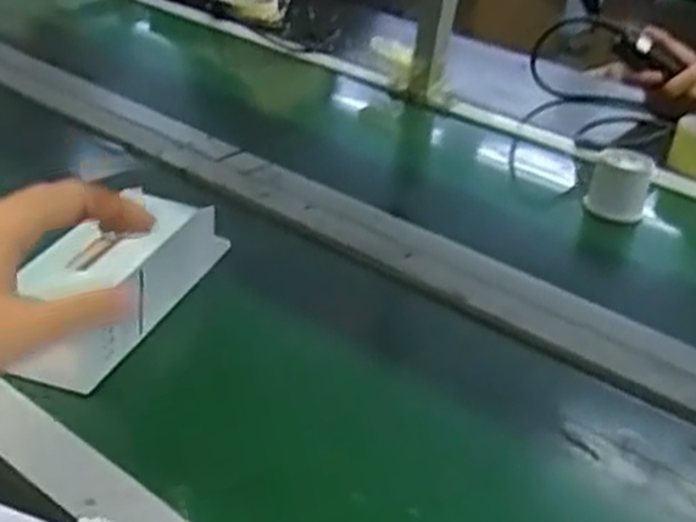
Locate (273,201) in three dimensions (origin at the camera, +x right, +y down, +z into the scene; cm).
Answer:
(-6.5, -5.1, 82.5)

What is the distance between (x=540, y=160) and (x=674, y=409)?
2.097 feet

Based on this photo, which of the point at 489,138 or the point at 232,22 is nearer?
the point at 489,138

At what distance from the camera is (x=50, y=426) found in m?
0.515

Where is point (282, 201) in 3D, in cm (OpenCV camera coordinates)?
(-5.7, -5.2, 82.7)

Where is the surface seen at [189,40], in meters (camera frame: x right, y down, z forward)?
(-0.247, -0.343, 1.475)

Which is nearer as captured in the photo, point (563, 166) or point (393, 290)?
point (393, 290)

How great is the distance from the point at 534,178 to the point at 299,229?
55.4 centimetres

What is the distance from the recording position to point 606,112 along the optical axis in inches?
47.67

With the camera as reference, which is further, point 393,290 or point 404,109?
point 404,109

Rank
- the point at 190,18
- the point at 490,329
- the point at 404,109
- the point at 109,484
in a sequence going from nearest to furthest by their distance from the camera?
the point at 109,484 → the point at 490,329 → the point at 404,109 → the point at 190,18

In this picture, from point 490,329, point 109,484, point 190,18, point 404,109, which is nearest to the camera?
point 109,484

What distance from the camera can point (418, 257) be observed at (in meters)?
0.772

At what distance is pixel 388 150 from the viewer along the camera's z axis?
1218 mm

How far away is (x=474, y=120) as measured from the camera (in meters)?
1.203

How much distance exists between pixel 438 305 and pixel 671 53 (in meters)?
0.617

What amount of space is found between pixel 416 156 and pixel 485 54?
0.273m

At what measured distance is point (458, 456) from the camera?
520 mm

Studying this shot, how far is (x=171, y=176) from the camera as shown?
2.766 ft

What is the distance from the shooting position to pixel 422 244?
78.3 cm

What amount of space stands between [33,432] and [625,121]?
921mm

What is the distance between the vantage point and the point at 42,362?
555mm

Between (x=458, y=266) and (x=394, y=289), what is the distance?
0.055 meters
